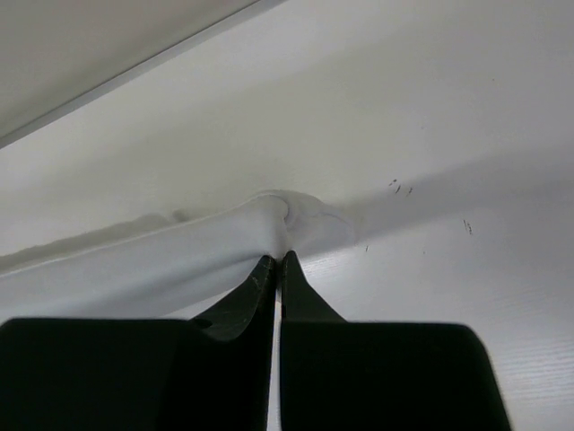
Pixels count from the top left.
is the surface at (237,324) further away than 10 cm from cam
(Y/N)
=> N
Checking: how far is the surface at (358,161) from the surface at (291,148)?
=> around 9.1 cm
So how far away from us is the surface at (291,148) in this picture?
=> around 46.7 cm
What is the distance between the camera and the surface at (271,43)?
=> around 47.8 cm
